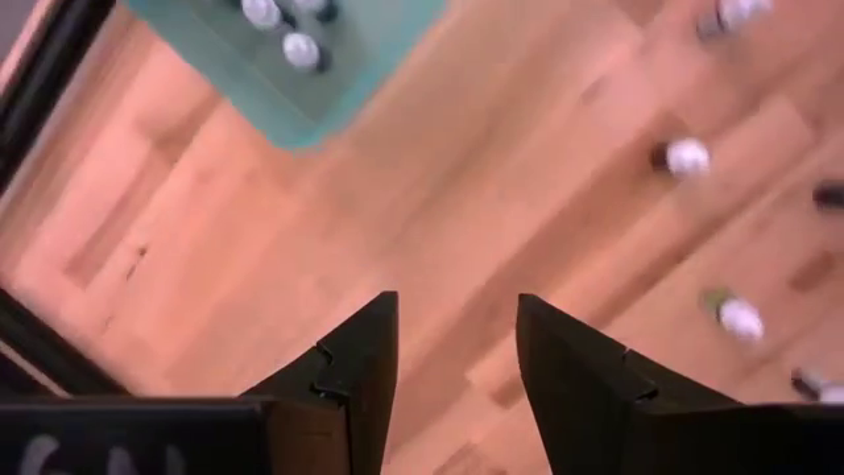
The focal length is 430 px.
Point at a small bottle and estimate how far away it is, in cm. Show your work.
Pixel: (681, 157)
Opposite edges: (678, 140), (683, 177)
Size in pixels = √((683 − 678)² + (177 − 140)²) = 37 px
Real size ≈ 2.2 cm
Depth = focal length × real size / size in pixels = 430 × 2.2 / 37 = 25.6 cm
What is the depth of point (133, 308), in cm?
35.0
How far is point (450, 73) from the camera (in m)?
0.282
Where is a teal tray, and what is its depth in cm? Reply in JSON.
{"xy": [300, 104], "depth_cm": 29.7}
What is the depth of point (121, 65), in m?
0.301
